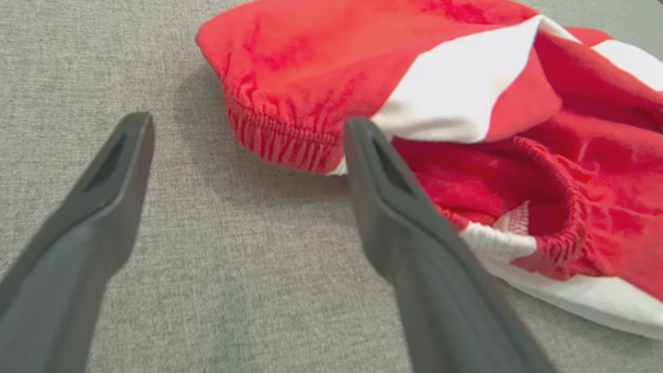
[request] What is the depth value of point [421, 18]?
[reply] 18.6 centimetres, roughly.
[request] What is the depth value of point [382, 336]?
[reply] 17.0 centimetres, roughly.
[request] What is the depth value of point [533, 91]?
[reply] 17.7 centimetres, roughly.
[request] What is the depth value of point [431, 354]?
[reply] 7.6 centimetres, roughly.
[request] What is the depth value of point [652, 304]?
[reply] 20.1 centimetres, roughly.
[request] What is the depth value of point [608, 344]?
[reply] 22.5 centimetres, roughly.
